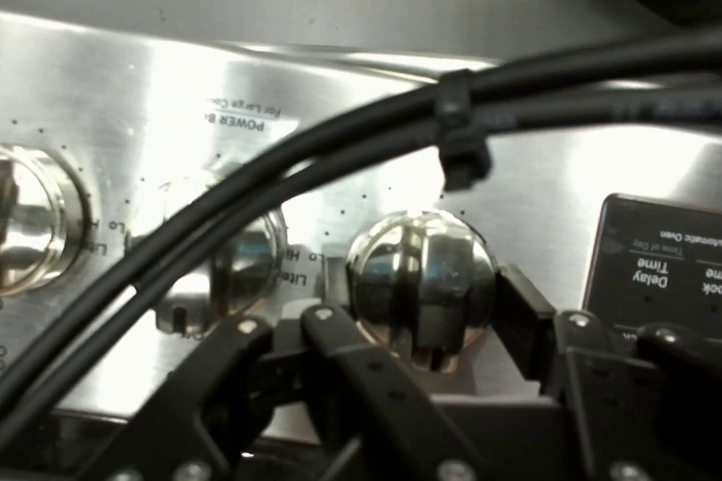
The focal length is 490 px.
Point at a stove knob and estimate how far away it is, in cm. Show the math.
Pixel: (423, 283)
Opposite edges: (356, 237), (485, 324)
Size in the image = √((485 - 356)² + (324 - 237)²) = 156 px
Actual size ≈ 5.0 cm
Distance from the camera = focal length × actual size / size in the image = 490 × 5.0 / 156 = 15.7 cm
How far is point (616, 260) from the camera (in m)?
0.179
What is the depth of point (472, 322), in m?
0.151
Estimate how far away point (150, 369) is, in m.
0.180
